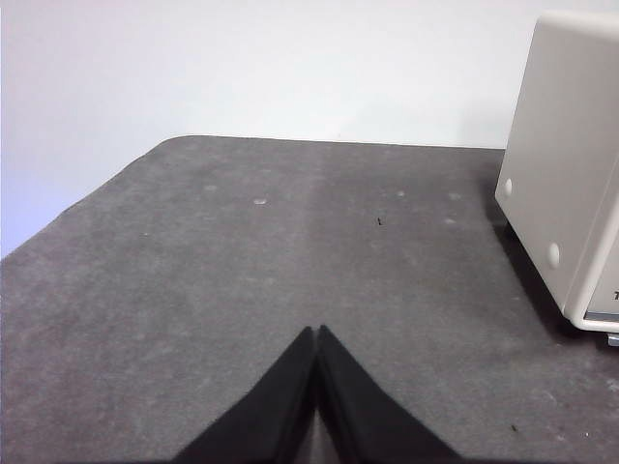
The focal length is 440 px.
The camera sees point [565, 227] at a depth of 0.309 m.
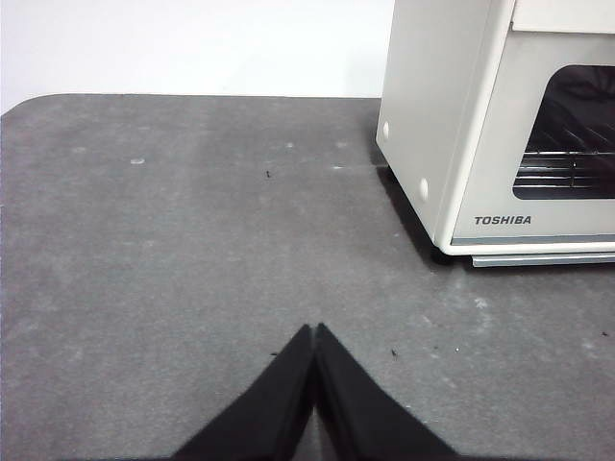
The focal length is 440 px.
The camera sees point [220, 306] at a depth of 0.300 m.
